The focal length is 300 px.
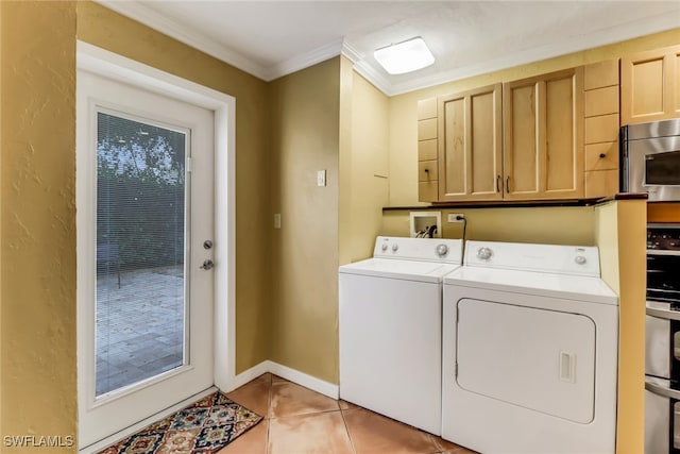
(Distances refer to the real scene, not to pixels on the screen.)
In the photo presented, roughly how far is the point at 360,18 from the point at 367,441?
245cm

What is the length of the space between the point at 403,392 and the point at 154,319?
1.62 metres

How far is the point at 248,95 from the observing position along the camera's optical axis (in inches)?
90.0

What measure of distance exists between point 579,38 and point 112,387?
357 centimetres

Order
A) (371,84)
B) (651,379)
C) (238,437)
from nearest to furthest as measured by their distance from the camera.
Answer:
(651,379) < (238,437) < (371,84)

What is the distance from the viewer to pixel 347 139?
216 centimetres

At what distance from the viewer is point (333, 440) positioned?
170 cm

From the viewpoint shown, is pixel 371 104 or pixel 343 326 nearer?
pixel 343 326

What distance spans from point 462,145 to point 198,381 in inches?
98.3

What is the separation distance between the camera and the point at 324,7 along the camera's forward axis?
1.69 metres

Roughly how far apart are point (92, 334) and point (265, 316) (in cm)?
111

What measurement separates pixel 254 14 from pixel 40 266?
1822 mm

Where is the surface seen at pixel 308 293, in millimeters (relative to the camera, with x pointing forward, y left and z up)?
(2252, 235, -502)

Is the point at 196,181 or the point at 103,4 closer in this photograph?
the point at 103,4

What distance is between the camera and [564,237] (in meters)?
2.02

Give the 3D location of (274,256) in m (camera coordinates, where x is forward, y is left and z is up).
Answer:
(2.46, 0.53, -0.24)

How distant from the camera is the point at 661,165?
1556mm

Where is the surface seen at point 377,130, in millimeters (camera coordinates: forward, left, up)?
(2594, -326, 835)

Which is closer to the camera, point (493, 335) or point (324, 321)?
point (493, 335)

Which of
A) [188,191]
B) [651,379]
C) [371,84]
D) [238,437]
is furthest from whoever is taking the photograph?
[371,84]

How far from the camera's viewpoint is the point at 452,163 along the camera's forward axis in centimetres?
215

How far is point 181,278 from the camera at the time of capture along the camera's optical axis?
2049 millimetres

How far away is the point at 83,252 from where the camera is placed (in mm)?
1580
